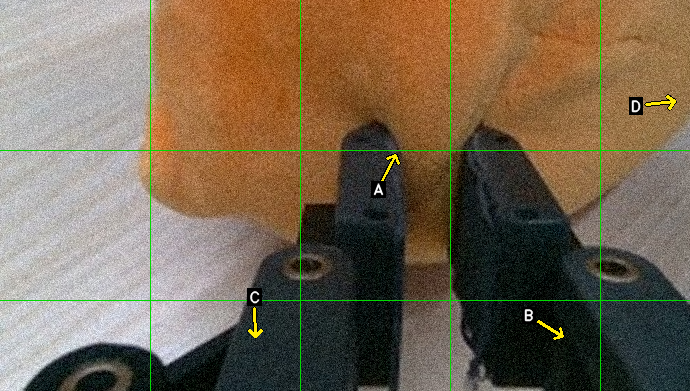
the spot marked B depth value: 75 mm
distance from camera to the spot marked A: 93 mm
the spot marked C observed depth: 62 mm
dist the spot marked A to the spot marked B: 35 mm
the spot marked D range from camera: 131 mm
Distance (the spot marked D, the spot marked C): 113 mm
